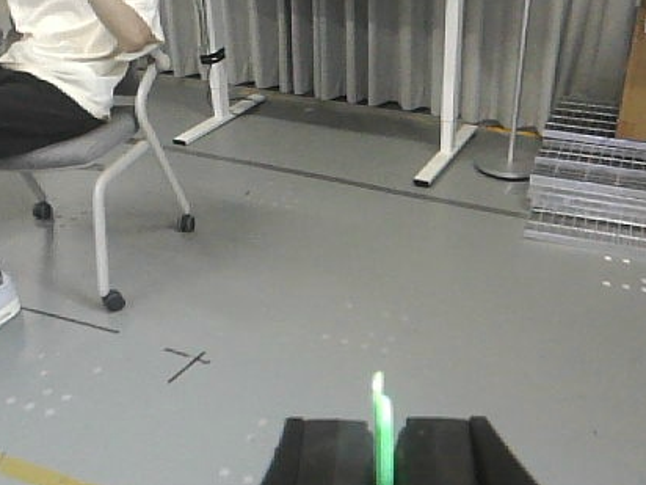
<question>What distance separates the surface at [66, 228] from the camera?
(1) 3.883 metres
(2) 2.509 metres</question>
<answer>2</answer>
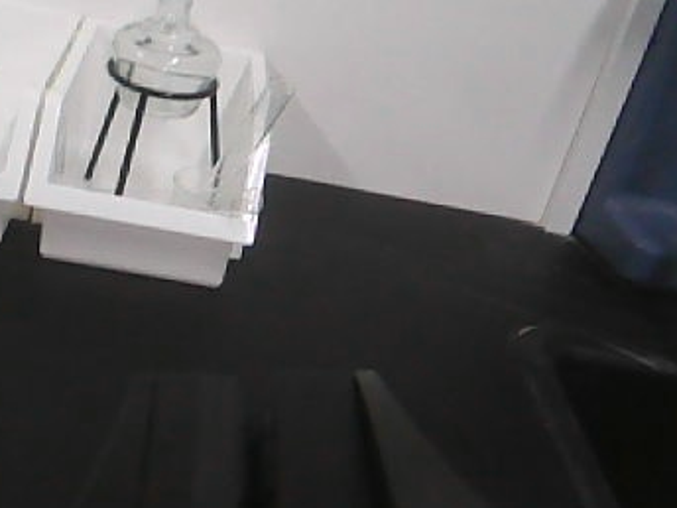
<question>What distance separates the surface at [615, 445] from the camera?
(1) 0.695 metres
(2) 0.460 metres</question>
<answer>1</answer>
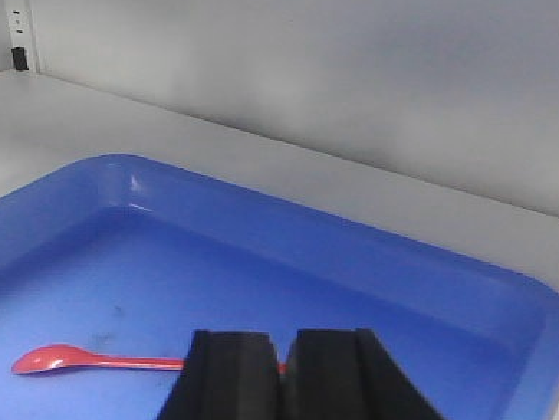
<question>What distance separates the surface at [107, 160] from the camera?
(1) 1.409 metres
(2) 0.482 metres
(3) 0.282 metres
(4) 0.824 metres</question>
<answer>2</answer>
